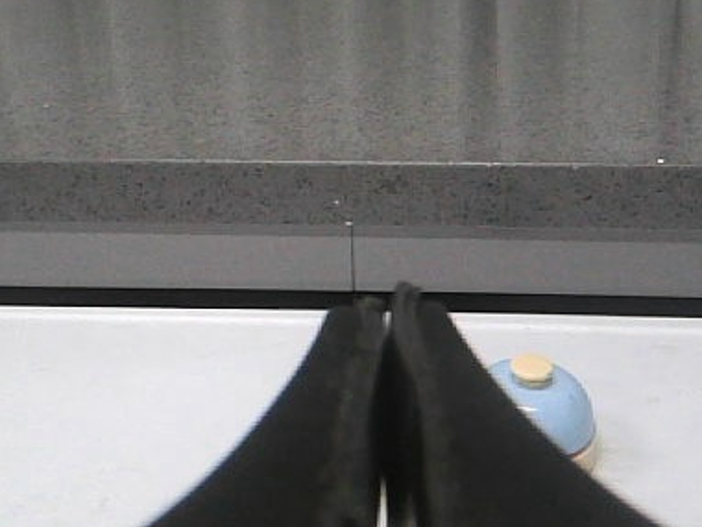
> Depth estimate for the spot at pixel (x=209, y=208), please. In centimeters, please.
About 54.1 cm.
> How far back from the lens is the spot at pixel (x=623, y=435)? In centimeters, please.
About 44.4 cm.
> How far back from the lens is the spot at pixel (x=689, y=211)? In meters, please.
About 0.506 m.
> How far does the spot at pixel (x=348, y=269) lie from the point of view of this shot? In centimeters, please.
About 56.3 cm.
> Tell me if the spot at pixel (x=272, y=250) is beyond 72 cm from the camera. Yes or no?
No.
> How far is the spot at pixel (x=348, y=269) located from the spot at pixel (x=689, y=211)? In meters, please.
About 0.204 m.
